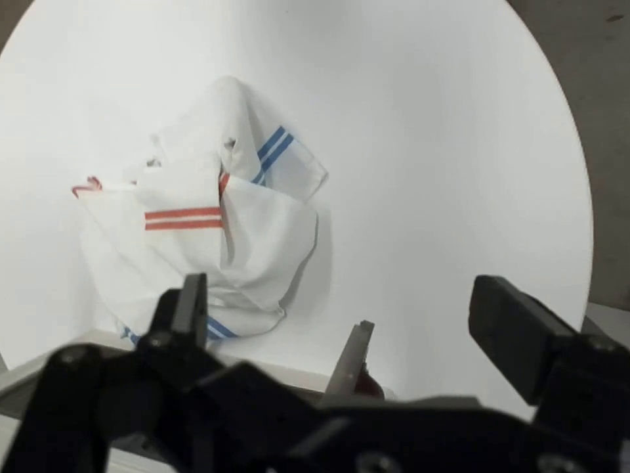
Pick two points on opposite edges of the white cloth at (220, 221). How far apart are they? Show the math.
Real span ≈ 33.3 cm
Edges: (107, 307), (310, 155)
Span in pixels = sqrt((310 - 107)^2 + (307 - 155)^2) = 254 px
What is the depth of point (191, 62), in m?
0.654
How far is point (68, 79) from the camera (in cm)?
72.7
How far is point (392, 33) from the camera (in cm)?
56.4
